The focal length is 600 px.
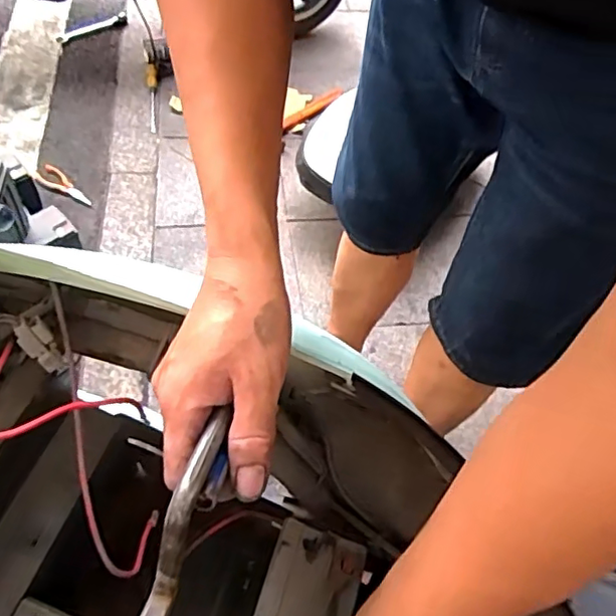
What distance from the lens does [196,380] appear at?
31.1cm

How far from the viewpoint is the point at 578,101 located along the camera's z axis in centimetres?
46.1

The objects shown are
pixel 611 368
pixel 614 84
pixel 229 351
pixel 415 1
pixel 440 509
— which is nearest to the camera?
pixel 611 368

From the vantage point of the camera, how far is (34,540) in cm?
51.7

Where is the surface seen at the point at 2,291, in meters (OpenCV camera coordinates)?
(-0.225, -0.013, 0.431)

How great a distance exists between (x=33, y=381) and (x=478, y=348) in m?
0.462

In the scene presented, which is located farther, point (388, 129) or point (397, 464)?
point (388, 129)

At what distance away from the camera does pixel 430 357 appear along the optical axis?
783mm

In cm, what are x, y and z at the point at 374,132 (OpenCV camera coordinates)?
(7.0, -18.8, 62.1)

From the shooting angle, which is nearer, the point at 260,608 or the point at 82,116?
the point at 260,608

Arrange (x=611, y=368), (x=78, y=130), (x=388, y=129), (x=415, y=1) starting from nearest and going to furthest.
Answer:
1. (x=611, y=368)
2. (x=415, y=1)
3. (x=388, y=129)
4. (x=78, y=130)

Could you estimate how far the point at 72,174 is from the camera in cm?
133.6

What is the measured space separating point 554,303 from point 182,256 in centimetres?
81.1

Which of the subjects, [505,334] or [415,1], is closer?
[415,1]

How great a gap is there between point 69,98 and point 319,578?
1.354 m

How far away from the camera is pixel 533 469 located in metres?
0.299

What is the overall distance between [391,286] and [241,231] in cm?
54.5

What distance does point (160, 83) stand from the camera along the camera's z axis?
1.514 metres

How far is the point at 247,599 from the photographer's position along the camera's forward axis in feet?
2.144

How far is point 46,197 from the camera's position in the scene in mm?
1267

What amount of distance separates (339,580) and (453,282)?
1.073 feet

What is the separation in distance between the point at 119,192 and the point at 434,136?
0.918m

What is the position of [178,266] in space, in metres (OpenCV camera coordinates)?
(-0.268, -0.087, 1.218)
